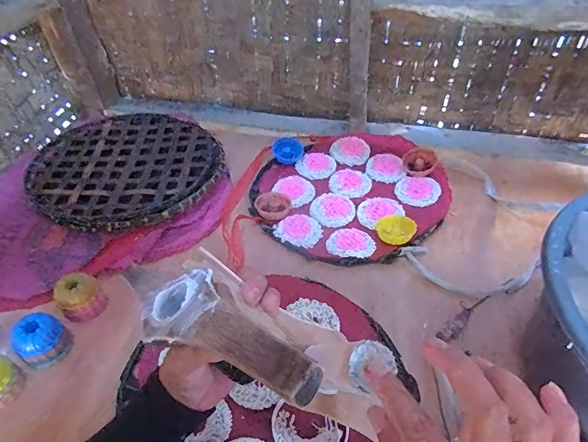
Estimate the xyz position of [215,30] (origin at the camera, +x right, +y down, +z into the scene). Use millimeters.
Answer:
(-188, -440, 1008)

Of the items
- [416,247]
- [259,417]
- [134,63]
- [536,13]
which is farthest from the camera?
[134,63]

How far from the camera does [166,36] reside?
103.0cm

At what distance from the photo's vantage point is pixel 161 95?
1.134m

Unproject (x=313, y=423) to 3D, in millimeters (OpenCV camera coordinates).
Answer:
(22, 237, 448)

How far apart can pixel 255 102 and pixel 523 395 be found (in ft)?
3.299

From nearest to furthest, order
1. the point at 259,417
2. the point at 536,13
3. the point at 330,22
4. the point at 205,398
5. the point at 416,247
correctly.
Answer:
1. the point at 205,398
2. the point at 259,417
3. the point at 416,247
4. the point at 536,13
5. the point at 330,22

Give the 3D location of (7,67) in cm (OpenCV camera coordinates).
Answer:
(-64.8, -33.9, 93.1)

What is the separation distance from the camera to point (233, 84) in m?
1.089

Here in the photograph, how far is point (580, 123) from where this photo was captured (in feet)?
3.129

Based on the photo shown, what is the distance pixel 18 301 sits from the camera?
22.88 inches

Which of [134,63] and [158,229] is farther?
[134,63]

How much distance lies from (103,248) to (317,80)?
2.184 feet

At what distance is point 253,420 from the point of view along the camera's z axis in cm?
45.1

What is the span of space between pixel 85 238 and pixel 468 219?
2.118ft

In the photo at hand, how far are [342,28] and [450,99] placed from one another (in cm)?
29.6

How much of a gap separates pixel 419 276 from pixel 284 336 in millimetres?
346

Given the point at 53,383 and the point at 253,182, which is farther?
the point at 253,182

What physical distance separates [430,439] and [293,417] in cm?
29.0

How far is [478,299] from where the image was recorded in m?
0.599

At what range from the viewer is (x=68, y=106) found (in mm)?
1080

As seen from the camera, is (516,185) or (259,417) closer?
(259,417)

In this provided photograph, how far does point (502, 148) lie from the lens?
3.191 feet
